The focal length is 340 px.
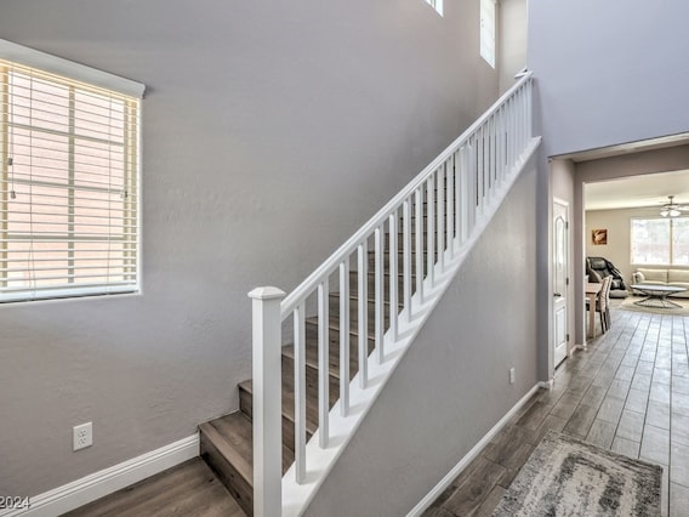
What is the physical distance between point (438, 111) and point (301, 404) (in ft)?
13.7

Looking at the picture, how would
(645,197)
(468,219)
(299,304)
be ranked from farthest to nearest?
(645,197) > (468,219) > (299,304)

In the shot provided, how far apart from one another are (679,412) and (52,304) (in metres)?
4.80

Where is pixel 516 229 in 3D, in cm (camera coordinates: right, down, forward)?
(156, -26, 303)

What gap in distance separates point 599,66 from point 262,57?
127 inches

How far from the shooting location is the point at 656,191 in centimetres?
716

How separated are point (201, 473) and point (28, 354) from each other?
1.14 m

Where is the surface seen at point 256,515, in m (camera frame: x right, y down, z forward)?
(-0.34, 1.00, 1.31)

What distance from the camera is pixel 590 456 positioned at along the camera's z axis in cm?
239

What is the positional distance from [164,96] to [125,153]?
16.7 inches

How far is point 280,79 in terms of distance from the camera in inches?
103

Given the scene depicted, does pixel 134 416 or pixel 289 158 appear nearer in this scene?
pixel 134 416

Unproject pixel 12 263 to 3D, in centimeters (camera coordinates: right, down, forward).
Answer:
(-162, 3, 167)

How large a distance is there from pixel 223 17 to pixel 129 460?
286 cm

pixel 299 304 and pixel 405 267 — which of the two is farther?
pixel 405 267

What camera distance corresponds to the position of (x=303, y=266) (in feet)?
9.14

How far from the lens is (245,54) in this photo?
2429 millimetres

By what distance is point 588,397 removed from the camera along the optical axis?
3307 millimetres

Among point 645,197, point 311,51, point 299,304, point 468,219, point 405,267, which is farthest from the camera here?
point 645,197

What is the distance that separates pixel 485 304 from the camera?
2511 mm

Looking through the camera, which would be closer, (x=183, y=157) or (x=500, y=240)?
(x=183, y=157)

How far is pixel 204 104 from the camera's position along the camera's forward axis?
7.32ft

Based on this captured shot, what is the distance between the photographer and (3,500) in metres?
1.63
